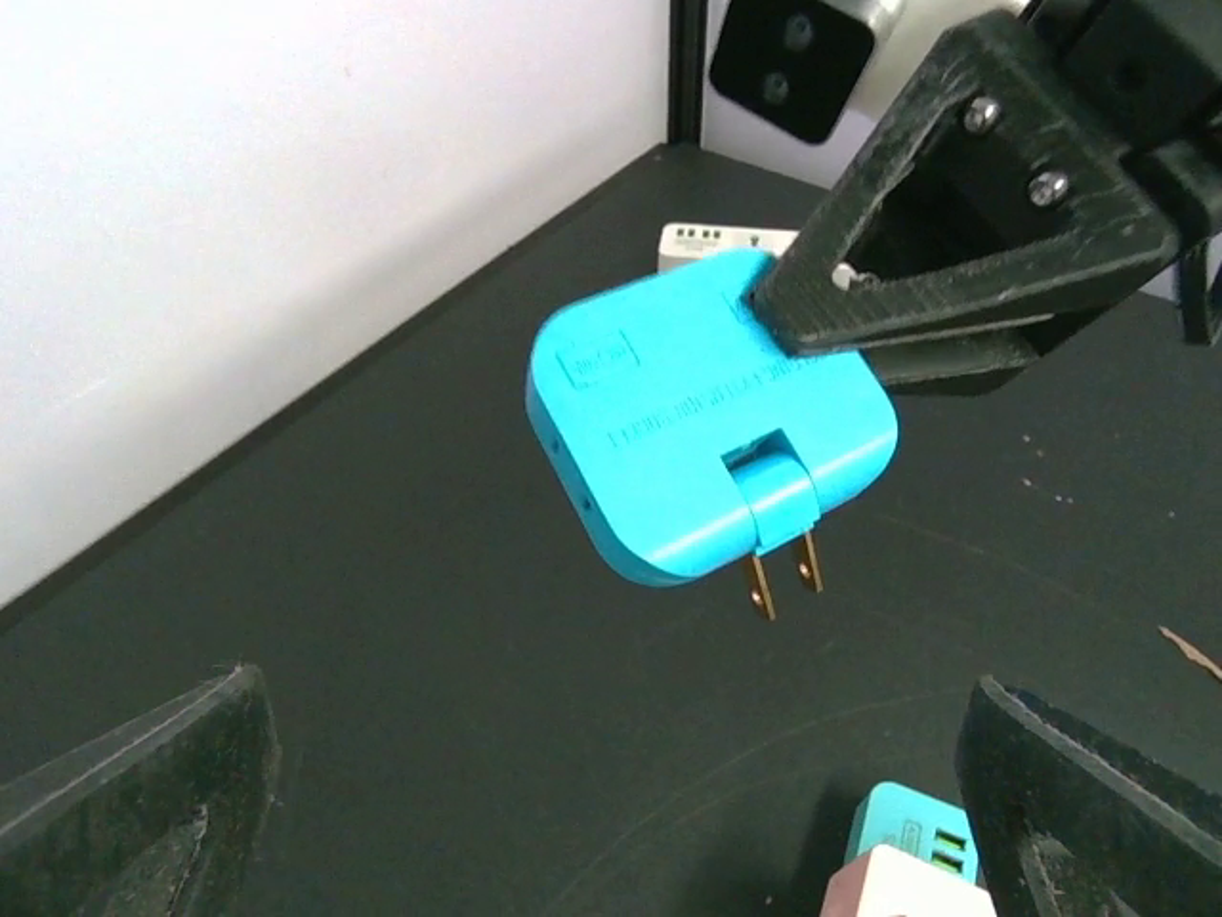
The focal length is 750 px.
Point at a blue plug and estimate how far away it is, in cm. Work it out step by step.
Position in the image: (707, 442)
Edge pixels: (640, 279), (780, 546)
Size in pixels = √((780 - 640)² + (546 - 279)²) = 301 px
Physical size ≈ 6.0 cm
Distance from the camera = focal length × physical size / size in pixels = 750 × 6.0 / 301 = 15.0 cm
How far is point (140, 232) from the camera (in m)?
0.454
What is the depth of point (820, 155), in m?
0.766
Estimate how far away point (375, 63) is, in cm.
52.9
